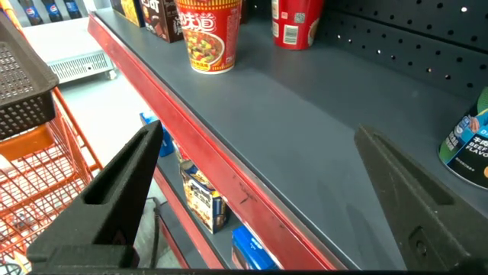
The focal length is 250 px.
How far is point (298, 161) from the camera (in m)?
0.26
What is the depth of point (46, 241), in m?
0.06
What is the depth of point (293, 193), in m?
0.23
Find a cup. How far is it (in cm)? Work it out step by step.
Pixel: (207, 34)
Edges: (184, 37), (237, 37)
Apparent span = 237 − 184 = 53 px
Real span ≈ 7.8 cm
Distance from the camera = focal length × real span ÷ apparent span = 250 × 7.8 ÷ 53 = 36.8 cm
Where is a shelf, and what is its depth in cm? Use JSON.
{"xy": [306, 131], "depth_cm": 29.5}
